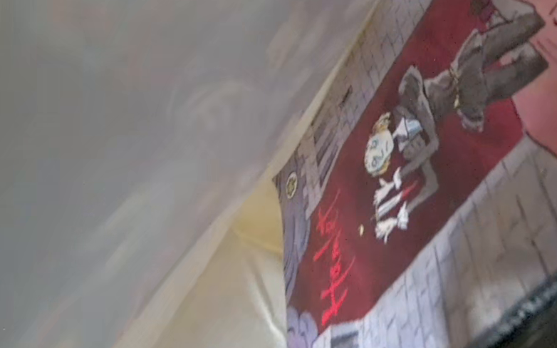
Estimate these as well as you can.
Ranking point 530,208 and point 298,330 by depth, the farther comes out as point 298,330.
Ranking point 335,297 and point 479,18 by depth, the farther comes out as point 335,297.
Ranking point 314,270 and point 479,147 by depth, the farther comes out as point 314,270.
